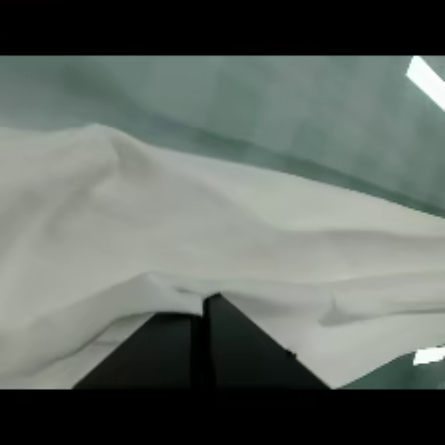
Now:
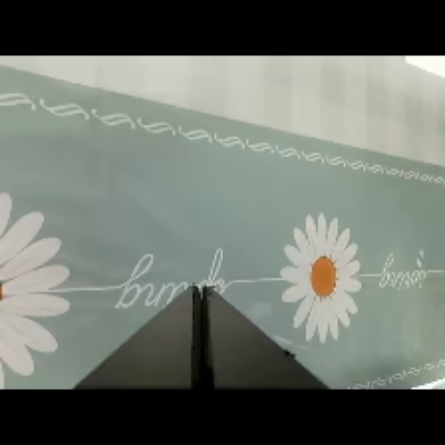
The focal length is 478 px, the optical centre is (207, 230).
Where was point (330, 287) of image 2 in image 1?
out of view
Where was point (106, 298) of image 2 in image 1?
out of view
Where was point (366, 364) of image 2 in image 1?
out of view
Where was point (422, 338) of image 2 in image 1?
out of view
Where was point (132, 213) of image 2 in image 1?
out of view
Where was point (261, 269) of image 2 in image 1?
out of view
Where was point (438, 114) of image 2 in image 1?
out of view
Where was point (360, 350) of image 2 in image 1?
out of view
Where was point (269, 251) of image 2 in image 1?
out of view
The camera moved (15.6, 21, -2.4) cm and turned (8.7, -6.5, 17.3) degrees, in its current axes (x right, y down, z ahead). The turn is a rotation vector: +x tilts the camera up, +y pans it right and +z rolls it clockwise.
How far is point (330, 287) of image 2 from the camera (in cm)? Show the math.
In image 1: out of view, so can't triangulate
Estimated depth ≈ 47.5 cm
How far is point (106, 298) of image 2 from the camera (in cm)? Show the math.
In image 1: out of view, so can't triangulate
Estimated depth ≈ 32.5 cm
